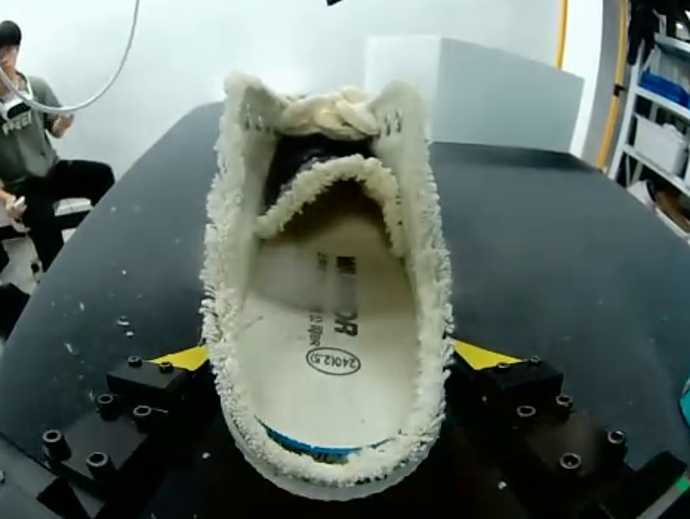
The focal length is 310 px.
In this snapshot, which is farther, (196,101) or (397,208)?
(196,101)

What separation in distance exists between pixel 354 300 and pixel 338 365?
1.22 inches

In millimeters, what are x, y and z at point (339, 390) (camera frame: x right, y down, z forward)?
(-1, 40, 89)

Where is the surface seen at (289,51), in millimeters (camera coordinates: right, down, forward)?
(-260, -977, 1227)

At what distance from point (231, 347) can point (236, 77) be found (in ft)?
0.302

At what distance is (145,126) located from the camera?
1275mm

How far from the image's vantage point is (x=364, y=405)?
3.34 inches

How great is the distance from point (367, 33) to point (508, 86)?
123.7 centimetres

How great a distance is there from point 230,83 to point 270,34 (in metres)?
1.465

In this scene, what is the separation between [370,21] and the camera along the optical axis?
3.896 feet

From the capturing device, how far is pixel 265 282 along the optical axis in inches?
4.73

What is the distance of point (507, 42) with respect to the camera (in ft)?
4.151

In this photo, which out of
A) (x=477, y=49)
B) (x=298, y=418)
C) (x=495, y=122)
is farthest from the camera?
(x=495, y=122)

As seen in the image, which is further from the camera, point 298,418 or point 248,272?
point 248,272

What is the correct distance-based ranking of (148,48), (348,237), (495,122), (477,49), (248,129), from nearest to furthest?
(248,129) < (348,237) < (477,49) < (495,122) < (148,48)

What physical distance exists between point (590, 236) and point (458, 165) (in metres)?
0.163

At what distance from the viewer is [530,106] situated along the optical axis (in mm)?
361

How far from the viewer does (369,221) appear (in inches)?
6.01

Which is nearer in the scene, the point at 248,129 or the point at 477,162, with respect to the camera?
the point at 248,129

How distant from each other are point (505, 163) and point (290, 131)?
29.2cm

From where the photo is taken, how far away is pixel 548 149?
41.3 cm

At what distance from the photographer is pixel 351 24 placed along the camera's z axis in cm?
118.6

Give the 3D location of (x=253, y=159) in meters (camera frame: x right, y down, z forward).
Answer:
(-0.037, -0.040, 0.119)
